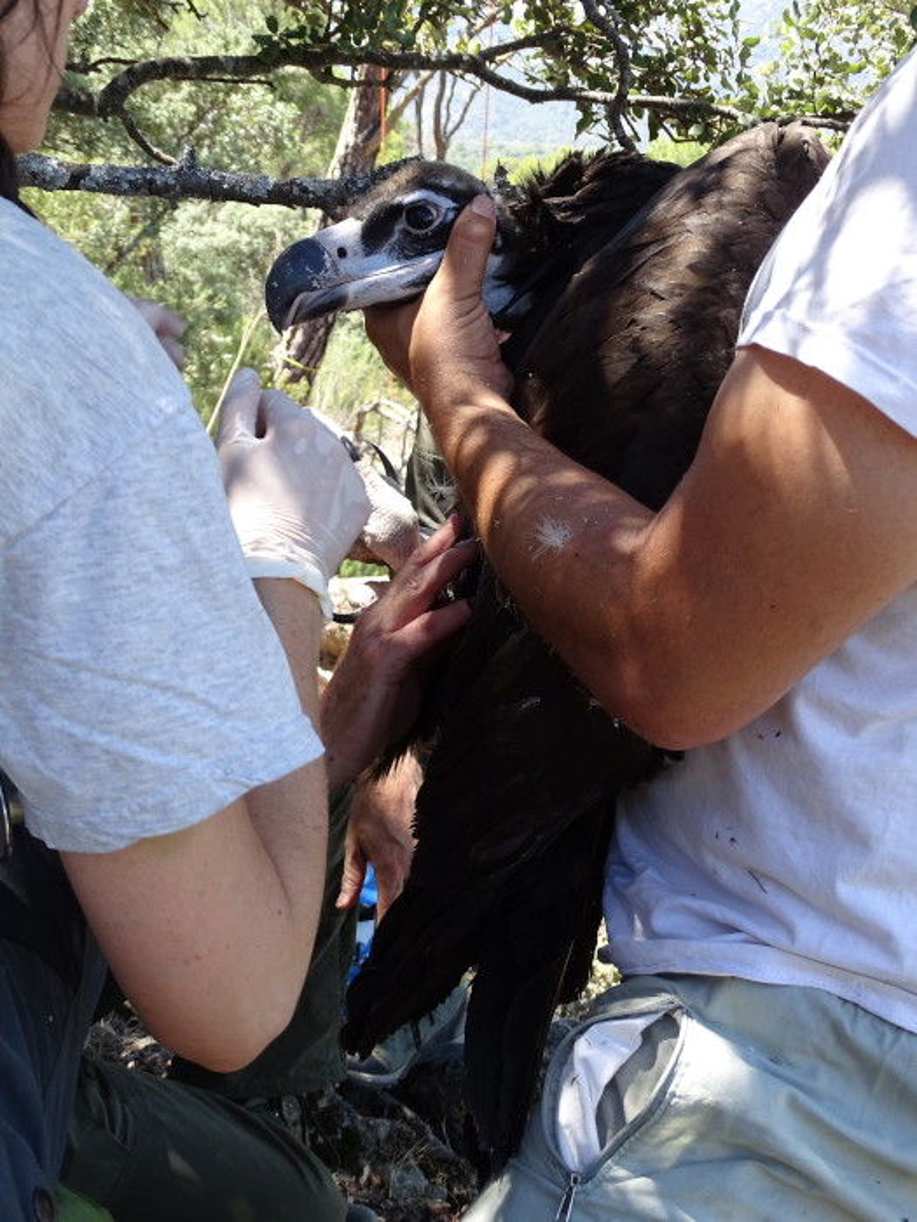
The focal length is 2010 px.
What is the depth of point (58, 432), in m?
0.960
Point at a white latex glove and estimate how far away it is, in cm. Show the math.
Pixel: (287, 486)
Endpoints: (241, 369), (332, 611)
Apparent span = √((332 − 241)² + (611 − 369)²) = 259 px
Actual span ≈ 16.5 cm
Distance = focal length × actual span ÷ apparent span = 2010 × 16.5 ÷ 259 = 128.1 cm
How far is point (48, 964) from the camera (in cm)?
113.0
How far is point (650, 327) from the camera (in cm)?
143.4
